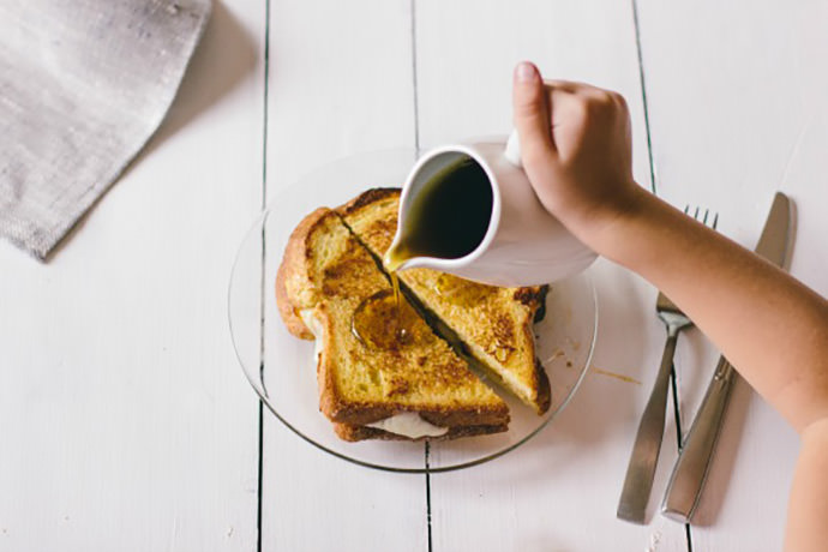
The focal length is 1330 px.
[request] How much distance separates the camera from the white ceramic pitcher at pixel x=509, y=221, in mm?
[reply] 655 millimeters
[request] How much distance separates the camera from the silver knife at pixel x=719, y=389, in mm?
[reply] 817 millimeters
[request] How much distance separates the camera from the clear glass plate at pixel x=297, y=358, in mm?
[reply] 816 millimeters
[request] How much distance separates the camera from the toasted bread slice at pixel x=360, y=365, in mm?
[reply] 787 millimeters
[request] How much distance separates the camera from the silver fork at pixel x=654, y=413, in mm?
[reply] 808 millimeters
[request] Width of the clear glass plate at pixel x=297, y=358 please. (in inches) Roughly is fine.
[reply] 9 inches
